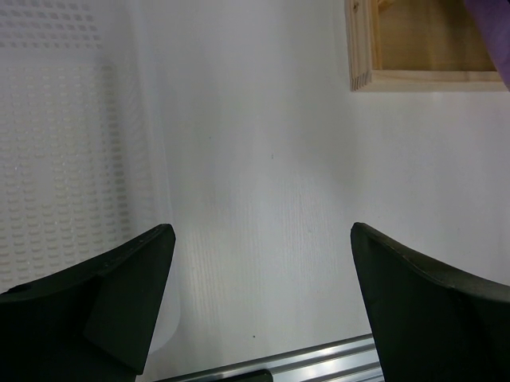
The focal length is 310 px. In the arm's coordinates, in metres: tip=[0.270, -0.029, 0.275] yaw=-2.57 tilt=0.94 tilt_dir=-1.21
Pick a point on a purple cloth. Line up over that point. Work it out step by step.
Purple cloth: pixel (491, 13)
Spot straight below the gripper: (208, 214)
Offset right in the picture ≈ 0.329 m
Offset up in the picture ≈ 0.243 m
Picture right, in the arm's axes = (cos(yaw), sin(yaw)) = (cos(-2.57), sin(-2.57)) = (-0.841, -0.541)
Picture up, in the arm's axes = (-sin(yaw), cos(yaw)) = (0.541, -0.841)
Move = offset right * picture right + offset up * picture up = 0.329 * (-0.841, -0.541) + 0.243 * (0.541, -0.841) = (-0.145, -0.382) m
Target = tip + move = (0.270, -0.029) + (-0.145, -0.382) = (0.125, -0.411) m
Distance to move = sqrt((-0.145)^2 + (-0.382)^2) = 0.409 m
Lined up already (within 0.02 m)? 0.409 >= 0.02, so no
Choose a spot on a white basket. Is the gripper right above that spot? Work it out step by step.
White basket: pixel (84, 173)
Spot straight below the gripper: (208, 214)
Offset right in the picture ≈ -0.144 m
Offset up in the picture ≈ 0.049 m
Picture right, in the arm's axes = (cos(yaw), sin(yaw)) = (cos(-2.57), sin(-2.57)) = (-0.841, -0.541)
Picture up, in the arm's axes = (-sin(yaw), cos(yaw)) = (0.541, -0.841)
Move = offset right * picture right + offset up * picture up = -0.144 * (-0.841, -0.541) + 0.049 * (0.541, -0.841) = (0.148, 0.037) m
Target = tip + move = (0.270, -0.029) + (0.148, 0.037) = (0.418, 0.008) m
Distance to move = sqrt(0.148^2 + 0.037^2) = 0.153 m
Lined up (within 0.02 m)? 0.153 >= 0.02, so no
